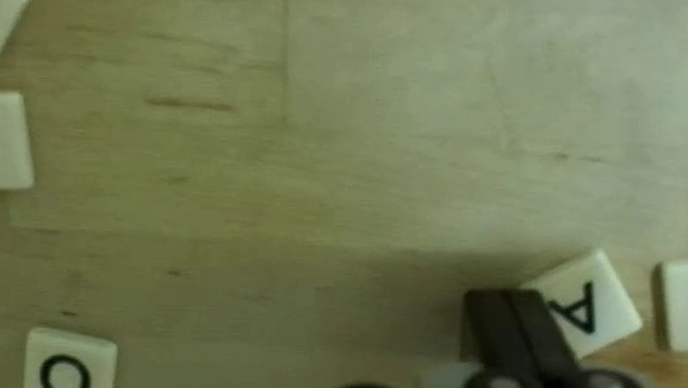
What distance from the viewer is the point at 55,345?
18.1cm

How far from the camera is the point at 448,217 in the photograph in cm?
16.9

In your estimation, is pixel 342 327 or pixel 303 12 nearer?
pixel 303 12

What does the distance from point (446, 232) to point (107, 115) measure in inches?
2.69

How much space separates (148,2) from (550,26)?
0.07 metres

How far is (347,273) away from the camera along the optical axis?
0.17 metres

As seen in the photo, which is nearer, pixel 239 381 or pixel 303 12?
pixel 303 12

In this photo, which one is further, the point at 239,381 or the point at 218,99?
the point at 239,381

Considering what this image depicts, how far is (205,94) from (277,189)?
22 mm

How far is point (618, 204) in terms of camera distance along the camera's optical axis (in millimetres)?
166

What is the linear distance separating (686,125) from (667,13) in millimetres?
21

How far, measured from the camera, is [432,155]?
0.541 feet

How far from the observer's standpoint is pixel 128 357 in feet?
0.60

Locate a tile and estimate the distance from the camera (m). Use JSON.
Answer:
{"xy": [596, 306], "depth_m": 0.170}

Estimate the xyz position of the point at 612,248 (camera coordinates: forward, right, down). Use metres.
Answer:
(0.169, 0.052, 0.011)

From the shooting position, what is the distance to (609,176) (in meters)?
0.16

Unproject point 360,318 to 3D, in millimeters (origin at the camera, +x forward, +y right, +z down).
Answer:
(177, 3, 25)

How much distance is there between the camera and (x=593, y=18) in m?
0.15
